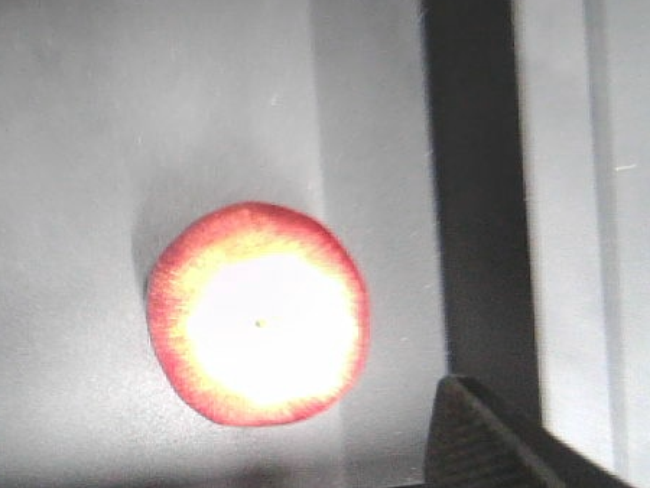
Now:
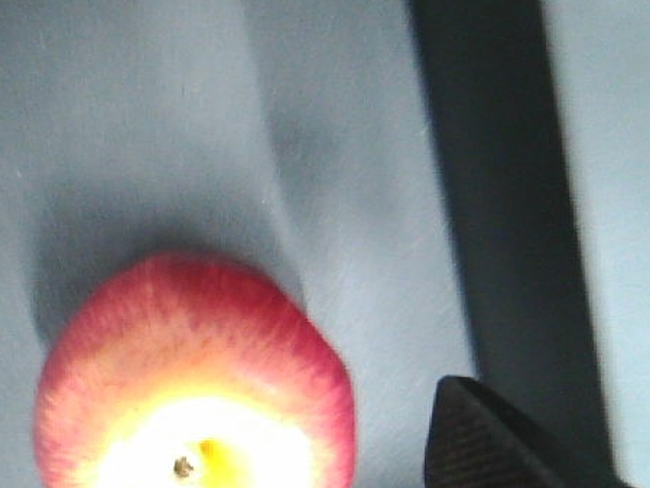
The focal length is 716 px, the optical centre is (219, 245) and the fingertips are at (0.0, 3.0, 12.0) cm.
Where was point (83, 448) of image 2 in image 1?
[196, 302]
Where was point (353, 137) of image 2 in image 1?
[377, 151]
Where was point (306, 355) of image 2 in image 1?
[346, 265]
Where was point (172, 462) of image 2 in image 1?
[254, 320]
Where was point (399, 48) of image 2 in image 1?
[416, 93]
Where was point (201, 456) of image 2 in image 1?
[273, 319]
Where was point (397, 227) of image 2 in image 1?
[403, 219]
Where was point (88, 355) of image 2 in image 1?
[204, 246]
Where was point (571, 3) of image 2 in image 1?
[535, 65]
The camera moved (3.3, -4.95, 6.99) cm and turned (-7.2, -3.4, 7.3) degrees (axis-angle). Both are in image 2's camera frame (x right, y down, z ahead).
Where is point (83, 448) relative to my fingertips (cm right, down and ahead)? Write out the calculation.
Same point in image 1: (196, 302)
Lens distortion: small
Without the rotation = (196, 302) rotated by (7.2, 3.4, -7.3) degrees = (240, 212)
Disparity in y = 212 - 448 = -236 px
Pixels from centre = 212 - 245 = -33 px
Depth = (focal length * move down - pixels from centre * move ahead) / disparity = (716 * (-4.95) - (-33) * 6.99) / (-236) = (-3544.2 - (-230.67)) / (-236) = -3313.53 / (-236) = 14.0 cm
Right of the camera = (x - centre x) * depth / focal length = (83 - 219) * 14.0 / 716 = -2.7 cm
Down from the camera = (y - centre y) * depth / focal length = (448 - 245) * 14.0 / 716 = 4.0 cm
Offset = (right, down, depth) - fingertips = (-2.7, 4.0, 14.0) - (0.0, 3.0, 12.0) = (-2.7, 1.0, 2.0) cm
Would closing now pinch that exact spot? no
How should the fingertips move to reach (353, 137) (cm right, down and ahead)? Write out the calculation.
Same point in image 1: (377, 151)
Lens distortion: small
Without the rotation = (377, 151) rotated by (7.2, 3.4, -7.3) degrees = (407, 32)
Disparity in y = 32 - 137 = -105 px
Pixels from centre = 32 - 245 = -213 px
Depth = (focal length * move down - pixels from centre * move ahead) / disparity = (716 * (-4.95) - (-213) * 6.99) / (-105) = (-3544.2 - (-1488.87)) / (-105) = -2055.33 / (-105) = 19.6 cm
Right of the camera = (x - centre x) * depth / focal length = (353 - 219) * 19.6 / 716 = 3.7 cm
Down from the camera = (y - centre y) * depth / focal length = (137 - 245) * 19.6 / 716 = -3.0 cm
Offset = (right, down, depth) - fingertips = (3.7, -3.0, 19.6) - (0.0, 3.0, 12.0) = (3.7, -6.0, 7.6) cm
Would closing now pinch that exact spot? no
